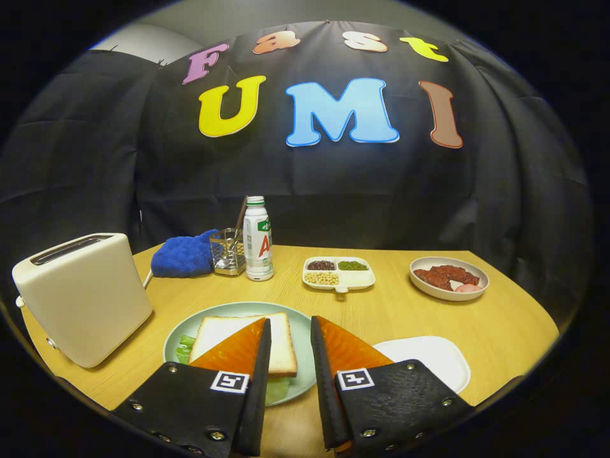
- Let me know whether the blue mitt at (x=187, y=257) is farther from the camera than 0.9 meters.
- No.
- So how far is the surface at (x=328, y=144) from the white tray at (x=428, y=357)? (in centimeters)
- Around 65.0 centimeters, point to point.
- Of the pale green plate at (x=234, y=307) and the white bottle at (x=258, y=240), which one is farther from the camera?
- It would be the white bottle.
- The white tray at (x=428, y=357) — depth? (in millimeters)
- Around 178 millimeters.
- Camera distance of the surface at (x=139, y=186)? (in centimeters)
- Depth: 80.3 centimeters.
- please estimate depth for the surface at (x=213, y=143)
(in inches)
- Looks like 27.0 inches.
